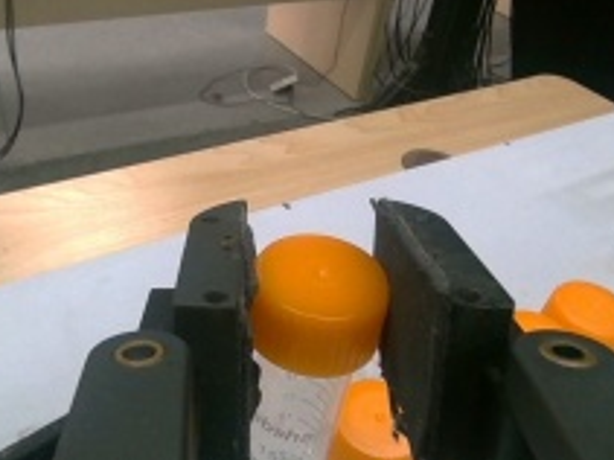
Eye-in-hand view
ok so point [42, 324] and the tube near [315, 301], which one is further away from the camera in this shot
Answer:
Point [42, 324].
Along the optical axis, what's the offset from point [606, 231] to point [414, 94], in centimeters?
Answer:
123.2 centimeters.
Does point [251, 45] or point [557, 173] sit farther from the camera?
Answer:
Point [251, 45].
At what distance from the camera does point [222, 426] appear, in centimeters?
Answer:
8.0 centimeters.
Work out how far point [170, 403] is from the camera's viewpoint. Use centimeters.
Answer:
6.2 centimeters.
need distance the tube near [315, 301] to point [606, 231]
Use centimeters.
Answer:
37.5 centimeters.
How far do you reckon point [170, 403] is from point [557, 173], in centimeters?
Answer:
45.2 centimeters.
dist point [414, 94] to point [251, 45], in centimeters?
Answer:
86.3 centimeters.
